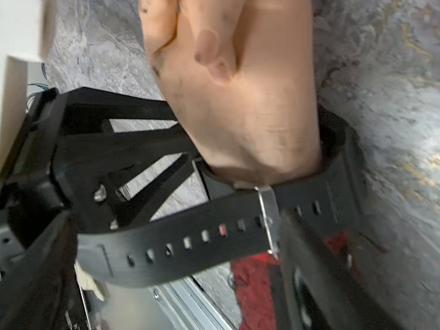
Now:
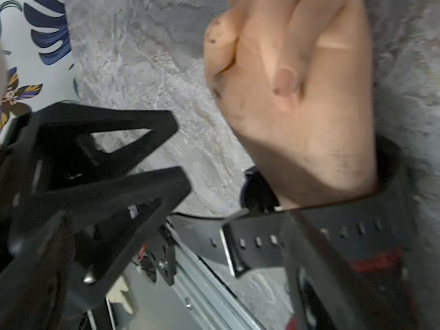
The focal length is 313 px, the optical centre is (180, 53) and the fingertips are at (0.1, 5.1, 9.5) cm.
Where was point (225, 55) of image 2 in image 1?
[163, 28]
